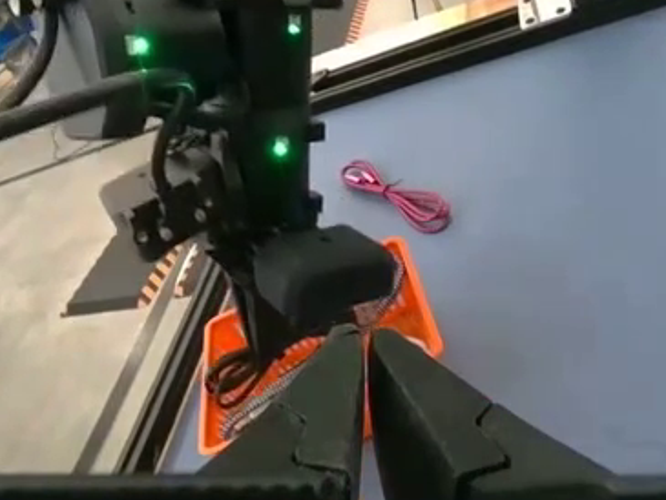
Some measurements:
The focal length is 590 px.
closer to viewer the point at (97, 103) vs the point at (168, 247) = the point at (97, 103)
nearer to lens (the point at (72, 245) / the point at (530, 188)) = the point at (530, 188)
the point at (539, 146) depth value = 0.506m
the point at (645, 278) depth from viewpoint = 0.371m
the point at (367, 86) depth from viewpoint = 0.697m
